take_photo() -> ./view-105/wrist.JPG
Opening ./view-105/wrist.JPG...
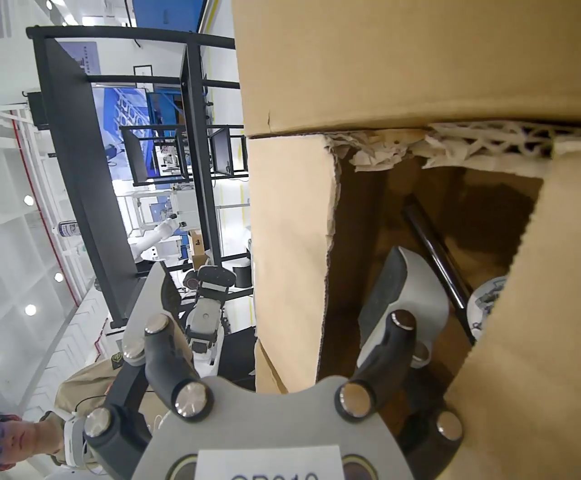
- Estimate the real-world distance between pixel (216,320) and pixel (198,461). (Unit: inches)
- Around 12 inches.
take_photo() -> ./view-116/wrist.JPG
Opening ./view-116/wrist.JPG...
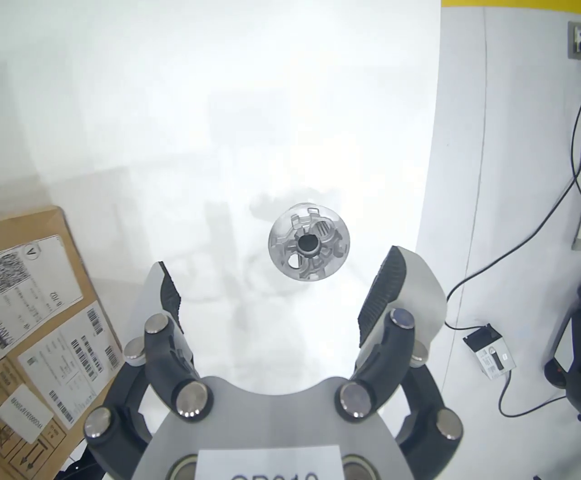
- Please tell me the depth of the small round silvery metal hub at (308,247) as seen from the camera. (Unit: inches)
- Around 6 inches.
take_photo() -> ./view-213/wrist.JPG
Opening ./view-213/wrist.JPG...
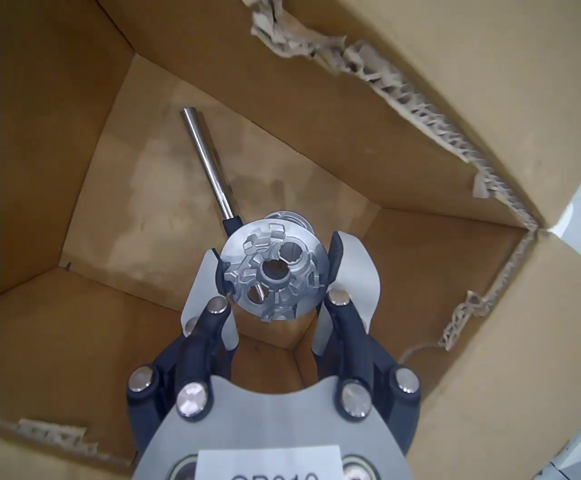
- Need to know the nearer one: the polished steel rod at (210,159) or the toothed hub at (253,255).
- The toothed hub.
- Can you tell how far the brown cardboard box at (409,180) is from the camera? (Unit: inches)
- Around 6 inches.
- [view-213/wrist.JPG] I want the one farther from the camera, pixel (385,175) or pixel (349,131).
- Pixel (385,175).
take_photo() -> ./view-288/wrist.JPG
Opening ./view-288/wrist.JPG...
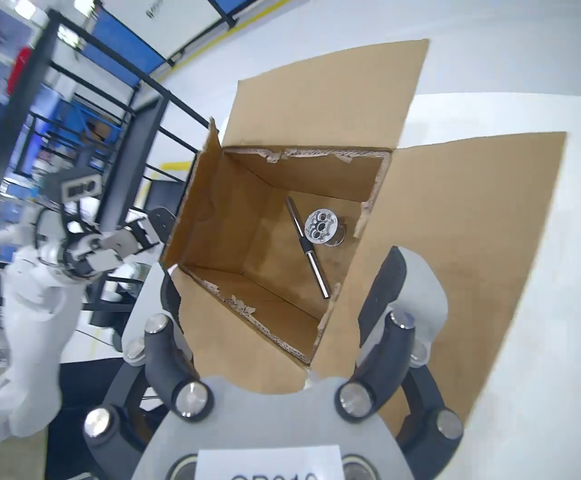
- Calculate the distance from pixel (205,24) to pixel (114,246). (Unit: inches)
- Around 128 inches.
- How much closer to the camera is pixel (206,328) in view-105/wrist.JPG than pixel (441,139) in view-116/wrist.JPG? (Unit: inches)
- 14 inches.
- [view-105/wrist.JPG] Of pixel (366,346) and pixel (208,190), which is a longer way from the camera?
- Pixel (208,190).
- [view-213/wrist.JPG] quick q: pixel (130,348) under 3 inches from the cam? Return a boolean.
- False
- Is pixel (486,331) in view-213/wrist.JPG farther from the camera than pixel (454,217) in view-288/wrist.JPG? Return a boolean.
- False
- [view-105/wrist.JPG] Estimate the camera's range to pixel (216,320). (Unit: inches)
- Around 13 inches.
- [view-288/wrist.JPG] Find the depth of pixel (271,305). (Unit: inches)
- Around 14 inches.
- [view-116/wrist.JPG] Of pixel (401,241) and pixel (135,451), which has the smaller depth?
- Pixel (135,451).
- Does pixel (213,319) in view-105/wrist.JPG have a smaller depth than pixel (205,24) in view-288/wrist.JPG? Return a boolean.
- True
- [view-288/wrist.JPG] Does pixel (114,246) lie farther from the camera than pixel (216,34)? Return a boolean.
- False
